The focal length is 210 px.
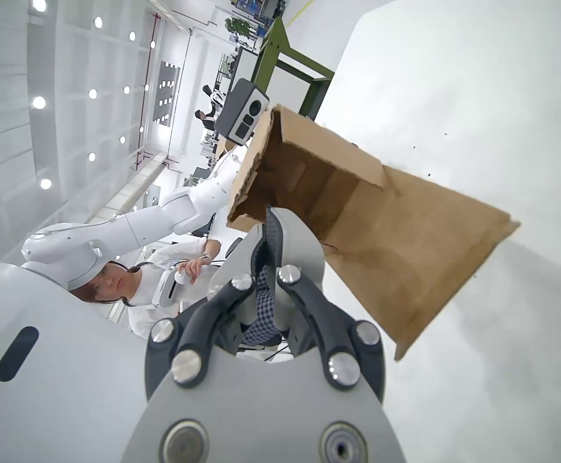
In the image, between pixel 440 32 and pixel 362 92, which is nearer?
pixel 440 32

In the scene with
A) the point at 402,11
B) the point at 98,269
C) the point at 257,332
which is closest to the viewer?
the point at 402,11

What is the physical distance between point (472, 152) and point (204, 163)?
20.920ft

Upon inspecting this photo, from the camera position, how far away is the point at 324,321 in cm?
6.7

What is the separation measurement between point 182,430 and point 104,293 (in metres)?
0.931

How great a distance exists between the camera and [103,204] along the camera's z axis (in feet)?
16.624

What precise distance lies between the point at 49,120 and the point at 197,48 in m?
4.005

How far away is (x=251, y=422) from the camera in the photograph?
1.80 inches

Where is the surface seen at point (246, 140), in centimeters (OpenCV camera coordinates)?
(-3.1, -9.9, 26.1)

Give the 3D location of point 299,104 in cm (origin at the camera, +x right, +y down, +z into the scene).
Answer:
(16.8, -68.4, 121.8)

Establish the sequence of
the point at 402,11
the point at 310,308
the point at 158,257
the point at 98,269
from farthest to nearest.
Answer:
the point at 158,257 > the point at 98,269 > the point at 402,11 > the point at 310,308

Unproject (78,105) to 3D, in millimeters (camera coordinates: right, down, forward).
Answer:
(-3765, -2234, 3861)

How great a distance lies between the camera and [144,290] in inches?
32.48

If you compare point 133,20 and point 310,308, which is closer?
point 310,308

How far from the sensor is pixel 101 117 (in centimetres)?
449.5

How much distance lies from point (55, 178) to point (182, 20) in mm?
4998

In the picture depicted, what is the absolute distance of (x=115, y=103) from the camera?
15.838ft

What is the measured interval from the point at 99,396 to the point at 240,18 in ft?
20.085

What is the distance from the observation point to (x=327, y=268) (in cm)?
41.2

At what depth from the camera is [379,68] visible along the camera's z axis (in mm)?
379

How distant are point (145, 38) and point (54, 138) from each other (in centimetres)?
371.0

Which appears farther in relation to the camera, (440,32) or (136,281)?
(136,281)

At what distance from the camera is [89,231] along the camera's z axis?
1.427ft
